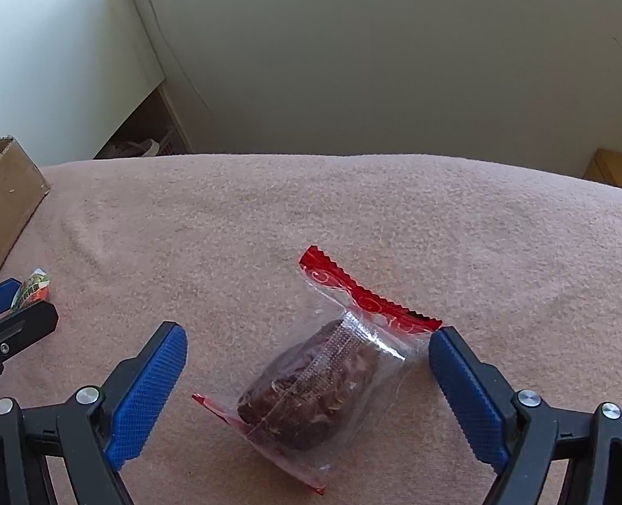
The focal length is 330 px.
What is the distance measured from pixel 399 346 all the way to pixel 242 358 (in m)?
0.065

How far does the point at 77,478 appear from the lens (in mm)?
41

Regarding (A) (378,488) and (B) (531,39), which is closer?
(A) (378,488)

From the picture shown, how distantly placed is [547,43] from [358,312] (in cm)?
57.7

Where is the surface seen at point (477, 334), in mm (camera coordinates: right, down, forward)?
(65, 33, 116)

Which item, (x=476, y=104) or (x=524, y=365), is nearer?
(x=524, y=365)

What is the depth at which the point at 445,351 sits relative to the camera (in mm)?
98

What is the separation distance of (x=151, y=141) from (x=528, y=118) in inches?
31.48

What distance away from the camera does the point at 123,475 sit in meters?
0.103

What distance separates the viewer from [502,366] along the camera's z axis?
107 millimetres

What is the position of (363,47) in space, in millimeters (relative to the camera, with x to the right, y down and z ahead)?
(89, -337, 468)

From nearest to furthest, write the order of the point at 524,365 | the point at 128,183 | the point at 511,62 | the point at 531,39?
the point at 524,365
the point at 128,183
the point at 531,39
the point at 511,62

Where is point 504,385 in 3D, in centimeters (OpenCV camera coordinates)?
(5.3, 3.7, 7.4)

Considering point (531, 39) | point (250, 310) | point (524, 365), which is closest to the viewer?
point (524, 365)

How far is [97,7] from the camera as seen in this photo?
0.377 meters

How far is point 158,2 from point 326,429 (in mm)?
695

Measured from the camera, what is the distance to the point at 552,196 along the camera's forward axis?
142mm

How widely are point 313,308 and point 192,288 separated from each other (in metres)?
0.059

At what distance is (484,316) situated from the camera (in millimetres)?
119

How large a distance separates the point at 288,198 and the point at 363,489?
0.140 meters

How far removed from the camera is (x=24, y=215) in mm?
206

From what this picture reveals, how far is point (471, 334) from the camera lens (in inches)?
4.60

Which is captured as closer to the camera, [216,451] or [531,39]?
[216,451]
